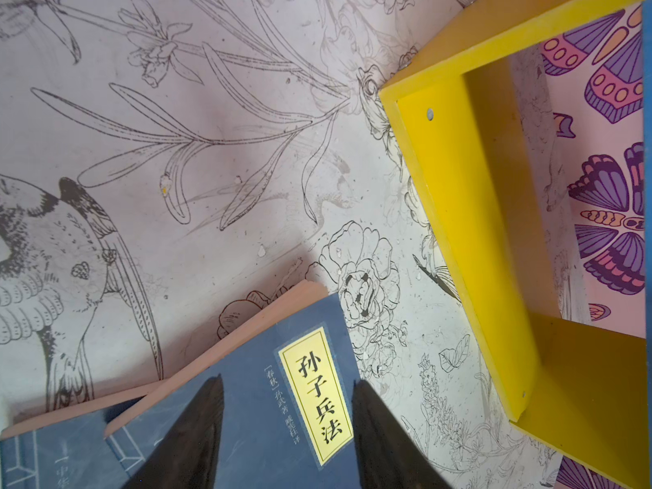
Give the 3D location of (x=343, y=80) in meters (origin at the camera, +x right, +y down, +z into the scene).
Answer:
(0.011, -0.114, 0.206)

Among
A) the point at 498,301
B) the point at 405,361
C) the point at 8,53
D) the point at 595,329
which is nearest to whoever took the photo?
the point at 8,53

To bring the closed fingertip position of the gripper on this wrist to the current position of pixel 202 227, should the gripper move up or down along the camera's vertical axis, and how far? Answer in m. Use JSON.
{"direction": "up", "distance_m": 0.058}

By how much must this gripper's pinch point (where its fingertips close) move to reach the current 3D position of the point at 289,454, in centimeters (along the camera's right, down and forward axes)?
(-0.8, 6.8, 7.2)

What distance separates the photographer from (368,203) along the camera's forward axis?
234mm

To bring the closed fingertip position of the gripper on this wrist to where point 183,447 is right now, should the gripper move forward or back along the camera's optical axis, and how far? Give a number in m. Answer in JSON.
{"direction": "back", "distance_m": 0.033}

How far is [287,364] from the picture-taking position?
0.159 metres

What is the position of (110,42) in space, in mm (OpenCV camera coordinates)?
(-101, -89, 114)

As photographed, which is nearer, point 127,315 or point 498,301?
point 127,315

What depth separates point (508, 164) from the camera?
0.365m

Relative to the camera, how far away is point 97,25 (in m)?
0.110

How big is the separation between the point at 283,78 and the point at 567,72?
502mm

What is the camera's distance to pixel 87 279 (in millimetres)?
116

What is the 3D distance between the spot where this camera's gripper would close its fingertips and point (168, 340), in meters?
0.087

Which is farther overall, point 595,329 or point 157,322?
point 595,329

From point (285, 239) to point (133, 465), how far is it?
0.133 meters

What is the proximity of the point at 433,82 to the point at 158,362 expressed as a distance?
0.241 m

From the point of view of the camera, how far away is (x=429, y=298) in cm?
30.3

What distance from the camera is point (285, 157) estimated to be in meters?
0.179

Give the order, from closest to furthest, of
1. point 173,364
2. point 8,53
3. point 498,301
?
1. point 8,53
2. point 173,364
3. point 498,301

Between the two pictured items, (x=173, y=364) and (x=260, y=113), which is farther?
(x=260, y=113)

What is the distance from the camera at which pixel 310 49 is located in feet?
0.607

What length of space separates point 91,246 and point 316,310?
0.401ft

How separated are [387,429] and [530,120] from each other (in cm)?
49.0

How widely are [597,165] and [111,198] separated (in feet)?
2.314

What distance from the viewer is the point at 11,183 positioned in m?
0.096

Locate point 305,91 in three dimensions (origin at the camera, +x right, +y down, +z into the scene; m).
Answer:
(-0.016, -0.097, 0.185)
